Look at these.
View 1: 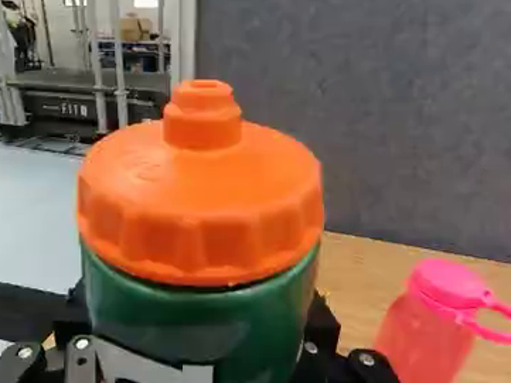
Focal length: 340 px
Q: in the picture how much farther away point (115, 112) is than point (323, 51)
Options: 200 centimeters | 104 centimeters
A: 200 centimeters
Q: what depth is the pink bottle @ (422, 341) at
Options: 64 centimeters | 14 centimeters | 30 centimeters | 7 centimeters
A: 30 centimeters
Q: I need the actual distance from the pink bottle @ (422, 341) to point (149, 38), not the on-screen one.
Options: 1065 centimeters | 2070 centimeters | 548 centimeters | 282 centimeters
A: 548 centimeters
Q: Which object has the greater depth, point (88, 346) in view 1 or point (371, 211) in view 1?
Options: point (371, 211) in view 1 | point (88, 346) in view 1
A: point (371, 211) in view 1
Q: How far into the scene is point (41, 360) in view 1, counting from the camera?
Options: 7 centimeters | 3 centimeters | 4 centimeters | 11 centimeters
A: 11 centimeters
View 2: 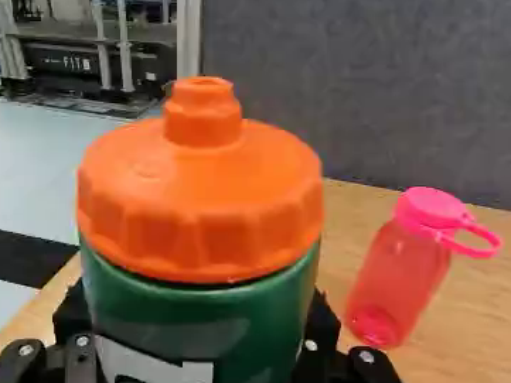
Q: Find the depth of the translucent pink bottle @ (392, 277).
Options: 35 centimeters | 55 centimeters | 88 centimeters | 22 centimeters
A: 35 centimeters
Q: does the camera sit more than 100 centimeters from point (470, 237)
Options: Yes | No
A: No
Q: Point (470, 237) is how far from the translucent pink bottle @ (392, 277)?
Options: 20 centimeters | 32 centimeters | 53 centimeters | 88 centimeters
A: 32 centimeters
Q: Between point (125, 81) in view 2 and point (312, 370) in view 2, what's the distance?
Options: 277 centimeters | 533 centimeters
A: 277 centimeters
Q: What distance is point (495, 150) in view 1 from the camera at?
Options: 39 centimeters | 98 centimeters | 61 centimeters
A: 61 centimeters
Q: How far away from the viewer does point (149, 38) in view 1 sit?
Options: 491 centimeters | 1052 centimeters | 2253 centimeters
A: 491 centimeters
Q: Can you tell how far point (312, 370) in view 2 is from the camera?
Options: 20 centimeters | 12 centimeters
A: 12 centimeters
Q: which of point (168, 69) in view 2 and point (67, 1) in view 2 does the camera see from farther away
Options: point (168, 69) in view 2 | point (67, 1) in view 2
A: point (67, 1) in view 2
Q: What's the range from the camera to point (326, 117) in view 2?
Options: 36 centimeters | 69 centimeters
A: 69 centimeters
